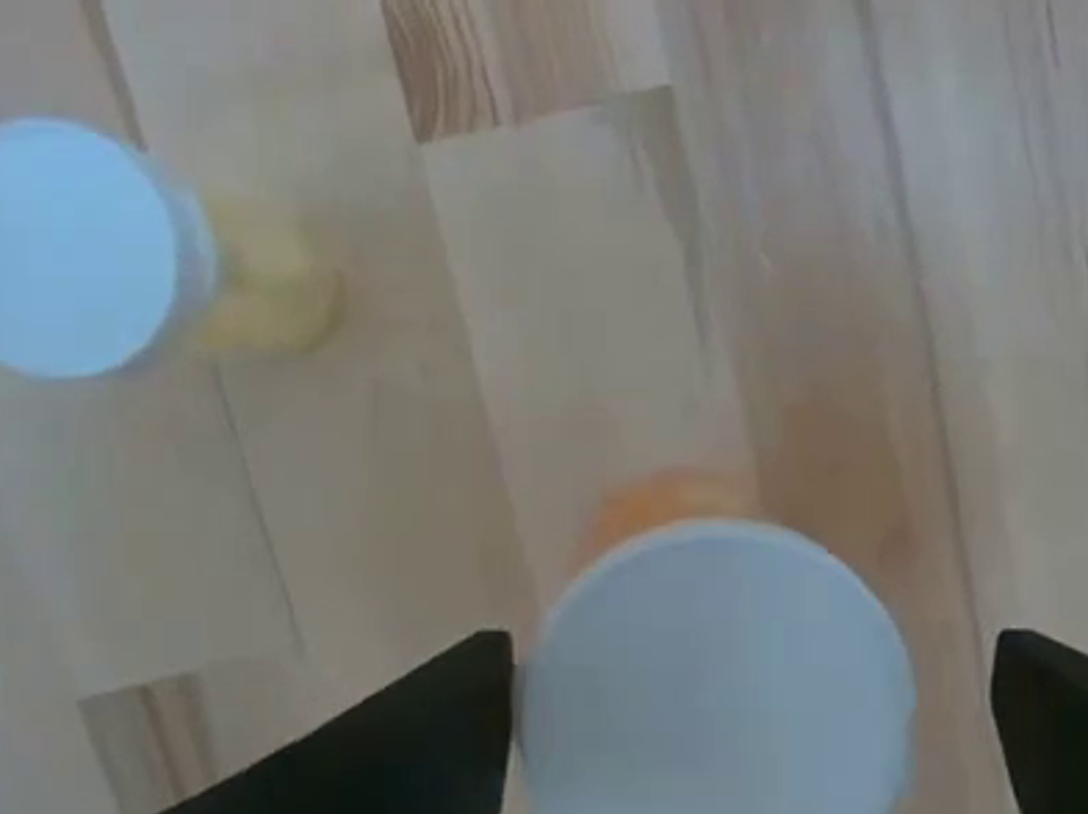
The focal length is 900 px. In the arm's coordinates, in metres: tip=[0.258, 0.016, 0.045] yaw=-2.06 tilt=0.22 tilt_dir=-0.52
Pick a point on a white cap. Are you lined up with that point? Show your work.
White cap: at (70, 245)
Spot straight below the gripper: (741, 656)
Gap right in the picture: about -0.069 m
Gap up in the picture: about 0.047 m
Picture right, in the arm's axes = (cos(yaw), sin(yaw)) = (cos(-2.06), sin(-2.06)) = (-0.470, -0.883)
Picture up, in the arm's axes = (-sin(yaw), cos(yaw)) = (0.883, -0.470)
Move = gap right * picture right + gap up * picture up = -0.069 * (-0.470, -0.883) + 0.047 * (0.883, -0.470) = (0.074, 0.039) m
Target = tip + move = (0.258, 0.016) + (0.074, 0.039) = (0.332, 0.055) m
Length of the move = sqrt(0.074^2 + 0.039^2) = 0.084 m
Lined up (within 0.02 m)? 0.084 >= 0.02, so no
